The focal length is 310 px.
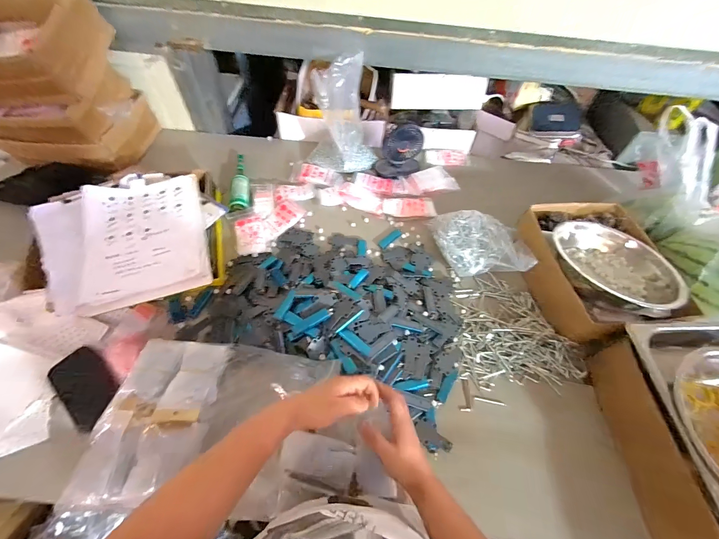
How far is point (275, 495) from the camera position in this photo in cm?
47.5

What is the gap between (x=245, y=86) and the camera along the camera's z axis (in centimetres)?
118.9

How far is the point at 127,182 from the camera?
71.9cm

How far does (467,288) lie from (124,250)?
0.75 m

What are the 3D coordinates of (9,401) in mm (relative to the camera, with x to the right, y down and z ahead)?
(-622, 236, 555)

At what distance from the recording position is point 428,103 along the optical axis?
1.01 metres

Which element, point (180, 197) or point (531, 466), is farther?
point (180, 197)

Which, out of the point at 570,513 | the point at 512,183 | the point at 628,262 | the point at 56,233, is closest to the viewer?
the point at 570,513

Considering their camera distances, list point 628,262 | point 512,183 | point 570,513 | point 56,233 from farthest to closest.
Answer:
1. point 512,183
2. point 628,262
3. point 56,233
4. point 570,513

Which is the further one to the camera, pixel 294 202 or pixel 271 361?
pixel 294 202

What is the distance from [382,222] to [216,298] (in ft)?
1.51

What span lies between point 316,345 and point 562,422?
0.51 m

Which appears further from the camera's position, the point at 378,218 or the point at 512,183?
the point at 512,183

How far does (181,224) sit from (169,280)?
136 millimetres

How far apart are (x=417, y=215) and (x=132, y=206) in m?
0.68

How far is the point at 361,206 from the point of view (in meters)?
0.88

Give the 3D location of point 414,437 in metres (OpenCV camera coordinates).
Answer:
(0.080, 0.246, 0.452)

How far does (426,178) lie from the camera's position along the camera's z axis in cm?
95.7

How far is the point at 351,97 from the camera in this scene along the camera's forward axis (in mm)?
837

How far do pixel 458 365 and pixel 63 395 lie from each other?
0.77 metres

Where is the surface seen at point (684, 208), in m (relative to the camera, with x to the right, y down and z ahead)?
(0.743, -0.140, 0.706)

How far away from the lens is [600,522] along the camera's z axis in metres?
0.54

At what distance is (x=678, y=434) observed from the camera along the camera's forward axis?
48.5 centimetres
